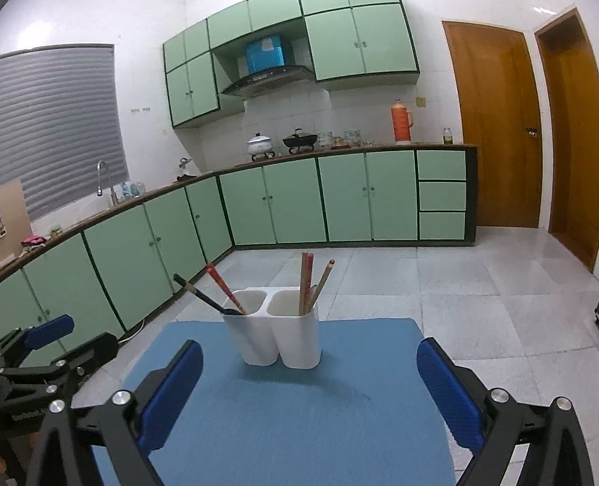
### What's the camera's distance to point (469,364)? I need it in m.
roughly 0.841 metres

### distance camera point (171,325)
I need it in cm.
roughly 59.6 centimetres

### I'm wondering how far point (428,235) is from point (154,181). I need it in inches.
roughly 96.2 inches

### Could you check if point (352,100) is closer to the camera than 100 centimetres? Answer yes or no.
no

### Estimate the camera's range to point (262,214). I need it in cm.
roughly 231.4 centimetres

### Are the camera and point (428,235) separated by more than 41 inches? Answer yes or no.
yes

